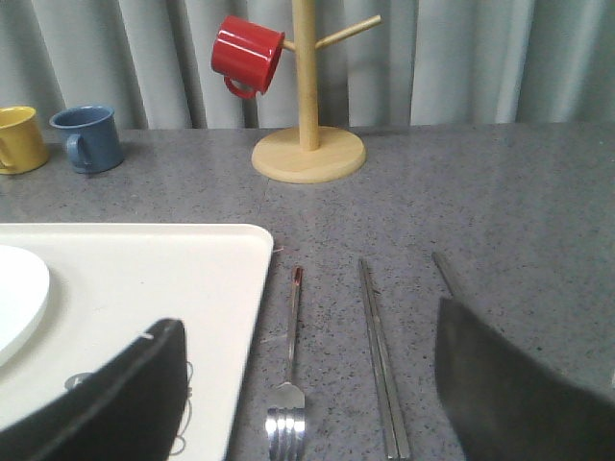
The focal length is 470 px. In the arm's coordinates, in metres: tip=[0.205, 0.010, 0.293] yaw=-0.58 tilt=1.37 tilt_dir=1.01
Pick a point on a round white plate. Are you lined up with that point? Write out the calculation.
Round white plate: pixel (24, 273)
Spot straight below the gripper: below the picture
Error right in the picture ~ -0.266 m
Error up in the picture ~ 0.247 m
Picture right, in the arm's axes = (cos(yaw), sin(yaw)) = (cos(-0.58), sin(-0.58)) = (0.836, -0.548)
Picture up, in the arm's axes = (-sin(yaw), cos(yaw)) = (0.548, 0.836)
Move = error right * picture right + error up * picture up = -0.266 * (0.836, -0.548) + 0.247 * (0.548, 0.836) = (-0.087, 0.352) m
Goal = tip + move = (0.205, 0.010) + (-0.087, 0.352) = (0.118, 0.362) m
Distance to move = sqrt((-0.087)**2 + 0.352**2) = 0.363 m
Lined up (within 0.02 m)? 0.363 >= 0.02, so no
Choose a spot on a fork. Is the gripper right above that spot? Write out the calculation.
Fork: pixel (284, 423)
Spot straight below the gripper: below the picture
Error right in the picture ~ -0.034 m
Error up in the picture ~ 0.102 m
Picture right, in the arm's axes = (cos(yaw), sin(yaw)) = (cos(-0.58), sin(-0.58)) = (0.836, -0.548)
Picture up, in the arm's axes = (-sin(yaw), cos(yaw)) = (0.548, 0.836)
Move = error right * picture right + error up * picture up = -0.034 * (0.836, -0.548) + 0.102 * (0.548, 0.836) = (0.027, 0.104) m
Goal = tip + move = (0.205, 0.010) + (0.027, 0.104) = (0.232, 0.114) m
Distance to move = sqrt(0.027**2 + 0.104**2) = 0.107 m
Lined up (within 0.02 m)? 0.107 >= 0.02, so no
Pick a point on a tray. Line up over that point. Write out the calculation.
Tray: pixel (122, 278)
Spot straight below the gripper: below the picture
Error right in the picture ~ -0.184 m
Error up in the picture ~ 0.249 m
Picture right, in the arm's axes = (cos(yaw), sin(yaw)) = (cos(-0.58), sin(-0.58)) = (0.836, -0.548)
Picture up, in the arm's axes = (-sin(yaw), cos(yaw)) = (0.548, 0.836)
Move = error right * picture right + error up * picture up = -0.184 * (0.836, -0.548) + 0.249 * (0.548, 0.836) = (-0.017, 0.309) m
Goal = tip + move = (0.205, 0.010) + (-0.017, 0.309) = (0.188, 0.319) m
Distance to move = sqrt((-0.017)**2 + 0.309**2) = 0.309 m
Already lined up (within 0.02 m)? 0.309 >= 0.02, so no
